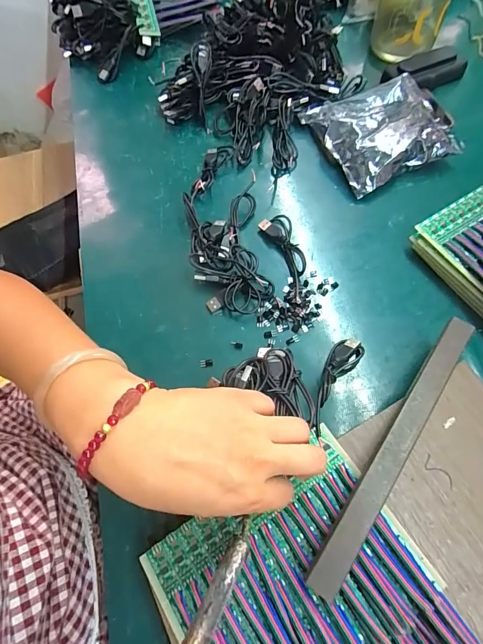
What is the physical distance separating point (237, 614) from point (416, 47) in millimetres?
668

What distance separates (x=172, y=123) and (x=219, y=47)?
0.11 m

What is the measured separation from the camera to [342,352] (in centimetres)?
33.5

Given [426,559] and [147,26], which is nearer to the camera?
[426,559]

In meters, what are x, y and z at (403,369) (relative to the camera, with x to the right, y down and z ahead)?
(0.151, 0.045, 0.340)

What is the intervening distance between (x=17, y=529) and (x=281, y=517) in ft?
0.66

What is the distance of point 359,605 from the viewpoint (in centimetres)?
24.0

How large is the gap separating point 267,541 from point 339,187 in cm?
37.6

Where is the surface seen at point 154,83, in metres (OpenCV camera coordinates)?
(-0.120, -0.327, 0.498)

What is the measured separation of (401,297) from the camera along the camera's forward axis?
0.37 m

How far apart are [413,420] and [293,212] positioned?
25.6cm

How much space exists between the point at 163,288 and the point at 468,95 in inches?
18.51

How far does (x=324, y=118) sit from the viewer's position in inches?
17.52

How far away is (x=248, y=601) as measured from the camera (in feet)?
0.80

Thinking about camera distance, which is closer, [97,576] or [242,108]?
[97,576]

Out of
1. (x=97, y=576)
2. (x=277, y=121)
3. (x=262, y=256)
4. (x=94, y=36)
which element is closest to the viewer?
(x=97, y=576)

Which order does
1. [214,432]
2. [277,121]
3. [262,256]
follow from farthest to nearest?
[277,121]
[262,256]
[214,432]

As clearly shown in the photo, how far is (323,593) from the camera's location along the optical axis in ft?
0.75

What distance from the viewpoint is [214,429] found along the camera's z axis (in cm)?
21.6

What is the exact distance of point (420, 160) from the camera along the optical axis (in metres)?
0.42

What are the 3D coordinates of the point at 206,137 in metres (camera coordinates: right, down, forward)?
(-0.046, -0.242, 0.476)

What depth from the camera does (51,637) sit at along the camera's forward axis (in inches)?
10.76

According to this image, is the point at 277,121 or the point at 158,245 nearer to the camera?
the point at 158,245
